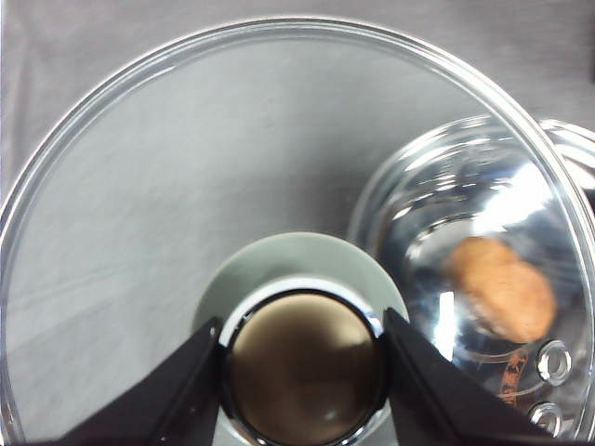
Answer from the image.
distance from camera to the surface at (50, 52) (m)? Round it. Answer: 0.58
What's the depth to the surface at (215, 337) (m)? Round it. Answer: 0.09
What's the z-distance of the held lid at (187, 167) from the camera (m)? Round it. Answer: 0.51
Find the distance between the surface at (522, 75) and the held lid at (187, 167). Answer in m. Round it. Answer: 0.41
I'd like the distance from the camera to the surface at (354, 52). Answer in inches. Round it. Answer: 21
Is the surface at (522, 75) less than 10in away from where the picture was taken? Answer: no
